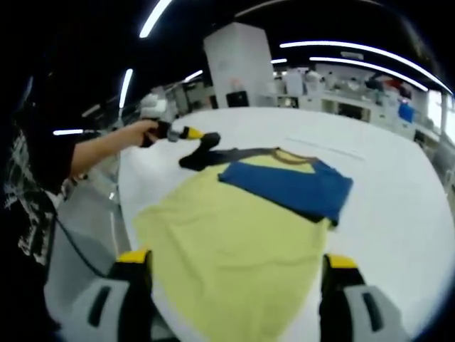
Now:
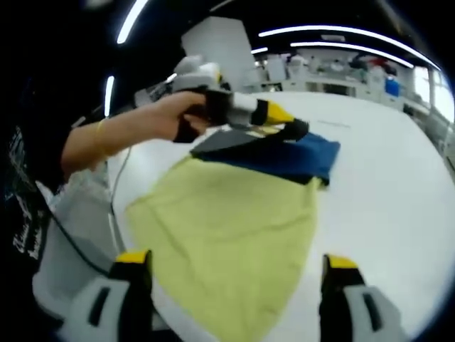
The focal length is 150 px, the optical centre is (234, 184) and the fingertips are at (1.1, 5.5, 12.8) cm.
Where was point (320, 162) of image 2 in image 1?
[331, 201]
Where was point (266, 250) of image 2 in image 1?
[274, 283]
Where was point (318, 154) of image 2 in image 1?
[330, 191]
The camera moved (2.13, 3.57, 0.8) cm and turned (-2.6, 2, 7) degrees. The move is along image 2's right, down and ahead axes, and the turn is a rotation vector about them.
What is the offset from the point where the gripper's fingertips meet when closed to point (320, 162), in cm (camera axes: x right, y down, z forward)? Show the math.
In image 1: (331, 201)
Lens distortion: too large to triangulate
Estimated depth: about 22.7 cm
Right of the camera: about 14.9 cm
Down from the camera: about -3.8 cm
From the fingertips = (right, down, depth) - fingertips = (14.9, -3.8, 22.7) - (1.1, 5.5, 12.8) = (13.8, -9.3, 9.9) cm
Between the fingers? no
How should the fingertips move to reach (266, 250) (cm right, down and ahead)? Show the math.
In image 1: (274, 283)
Lens distortion: too large to triangulate
Estimated depth: about 15.7 cm
Right of the camera: about 3.8 cm
Down from the camera: about 7.5 cm
From the fingertips = (right, down, depth) - fingertips = (3.8, 7.5, 15.7) - (1.1, 5.5, 12.8) = (2.7, 2.0, 2.9) cm
Between the fingers? no
